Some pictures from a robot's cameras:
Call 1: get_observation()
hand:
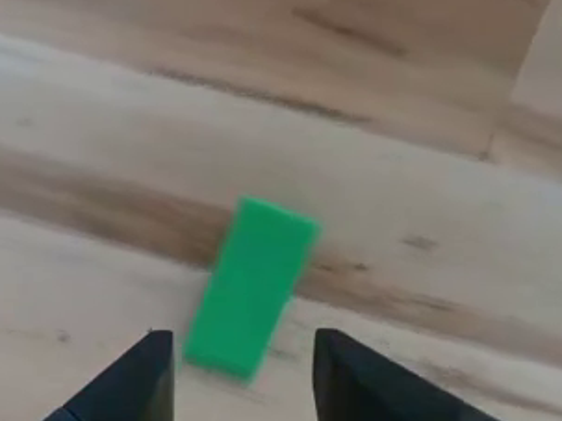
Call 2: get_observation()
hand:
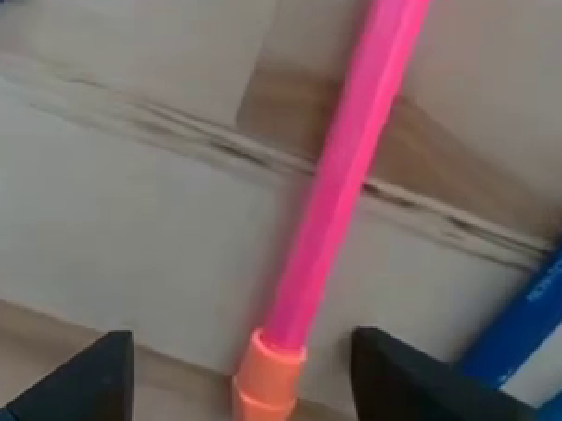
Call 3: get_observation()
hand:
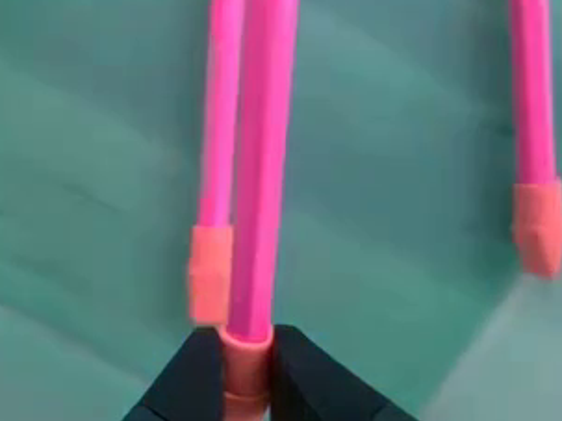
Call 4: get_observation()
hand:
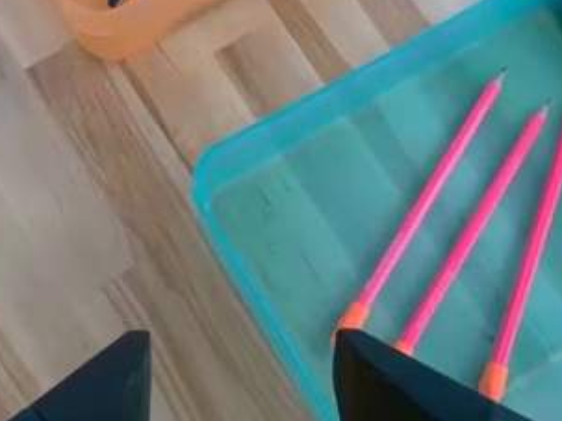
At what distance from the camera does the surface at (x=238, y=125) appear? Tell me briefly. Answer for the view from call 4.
About 32.8 centimeters.
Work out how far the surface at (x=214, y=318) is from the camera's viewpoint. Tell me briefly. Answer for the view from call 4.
Somewhere near 30.6 centimeters.
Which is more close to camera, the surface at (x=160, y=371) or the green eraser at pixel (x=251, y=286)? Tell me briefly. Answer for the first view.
the surface at (x=160, y=371)
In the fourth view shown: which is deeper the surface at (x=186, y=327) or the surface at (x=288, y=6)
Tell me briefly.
Farther: the surface at (x=288, y=6)
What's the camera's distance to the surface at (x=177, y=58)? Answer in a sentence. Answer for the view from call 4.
I'd say 32.7 centimeters.
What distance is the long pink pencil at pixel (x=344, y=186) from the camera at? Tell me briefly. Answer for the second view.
Around 9.5 centimeters.
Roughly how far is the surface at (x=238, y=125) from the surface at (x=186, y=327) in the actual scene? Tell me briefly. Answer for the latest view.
roughly 11.1 centimeters
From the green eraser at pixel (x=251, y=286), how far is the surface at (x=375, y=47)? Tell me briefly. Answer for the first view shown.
Roughly 6.3 centimeters.
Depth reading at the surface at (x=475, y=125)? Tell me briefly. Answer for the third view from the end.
Approximately 9.7 centimeters.
